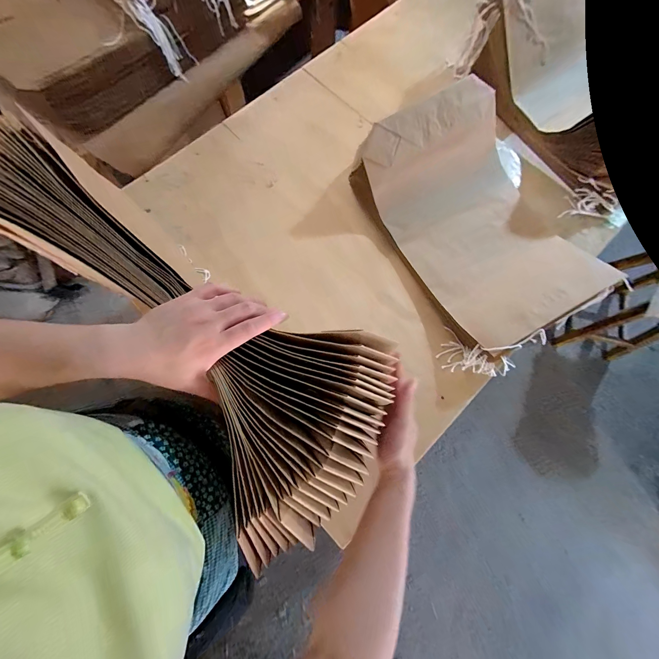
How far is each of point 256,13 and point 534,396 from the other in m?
1.867

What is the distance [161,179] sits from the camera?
2.507 feet

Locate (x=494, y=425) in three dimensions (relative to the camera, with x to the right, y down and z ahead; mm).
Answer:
(765, 444, 1344)

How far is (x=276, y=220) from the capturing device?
2.519ft

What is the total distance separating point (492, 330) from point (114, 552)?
0.643 metres

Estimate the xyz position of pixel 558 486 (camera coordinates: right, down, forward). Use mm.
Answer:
(886, 605, 1119)

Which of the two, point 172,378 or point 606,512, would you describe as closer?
point 172,378

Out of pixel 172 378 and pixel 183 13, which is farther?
pixel 183 13

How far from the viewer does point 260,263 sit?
754mm

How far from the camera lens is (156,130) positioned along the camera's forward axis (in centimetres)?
103.2

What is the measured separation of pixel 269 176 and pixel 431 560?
5.006 feet

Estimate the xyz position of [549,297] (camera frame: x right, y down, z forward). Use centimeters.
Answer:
(47.0, -6.8, 61.7)

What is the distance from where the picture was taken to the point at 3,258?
118.2 centimetres

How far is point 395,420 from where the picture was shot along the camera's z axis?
0.363m

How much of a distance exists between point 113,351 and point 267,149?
0.750m

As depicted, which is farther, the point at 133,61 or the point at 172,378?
the point at 133,61

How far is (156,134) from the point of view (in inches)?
40.92

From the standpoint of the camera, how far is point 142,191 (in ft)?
2.459

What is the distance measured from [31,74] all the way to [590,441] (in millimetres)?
2385

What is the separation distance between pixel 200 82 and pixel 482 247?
1123 millimetres

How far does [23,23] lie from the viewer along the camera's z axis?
85.0 centimetres

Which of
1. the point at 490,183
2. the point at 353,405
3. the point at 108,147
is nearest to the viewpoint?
the point at 353,405

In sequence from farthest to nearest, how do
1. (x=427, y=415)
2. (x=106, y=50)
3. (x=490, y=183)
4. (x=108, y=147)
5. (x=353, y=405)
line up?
(x=108, y=147) > (x=106, y=50) > (x=490, y=183) > (x=427, y=415) > (x=353, y=405)
